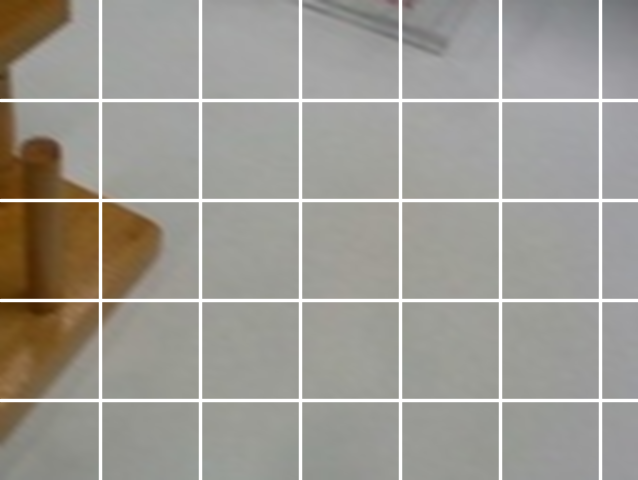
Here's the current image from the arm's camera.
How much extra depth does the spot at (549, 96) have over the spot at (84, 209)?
0.119 metres
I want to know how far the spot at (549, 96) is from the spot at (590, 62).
0.042 metres
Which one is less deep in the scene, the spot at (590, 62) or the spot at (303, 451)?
The spot at (303, 451)
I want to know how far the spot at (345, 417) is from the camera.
0.238 metres
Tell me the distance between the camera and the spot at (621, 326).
0.282 metres
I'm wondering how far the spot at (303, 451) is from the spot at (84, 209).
0.099 metres
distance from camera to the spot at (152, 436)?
0.221 metres
